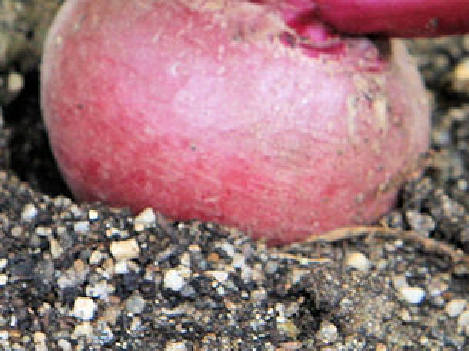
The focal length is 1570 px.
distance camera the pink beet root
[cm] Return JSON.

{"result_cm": 22.2}

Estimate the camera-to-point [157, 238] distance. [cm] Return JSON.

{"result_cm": 22.5}

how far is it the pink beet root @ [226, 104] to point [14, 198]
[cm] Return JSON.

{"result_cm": 3.6}

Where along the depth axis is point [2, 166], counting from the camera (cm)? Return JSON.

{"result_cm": 24.1}

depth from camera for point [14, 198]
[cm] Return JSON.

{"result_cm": 23.1}

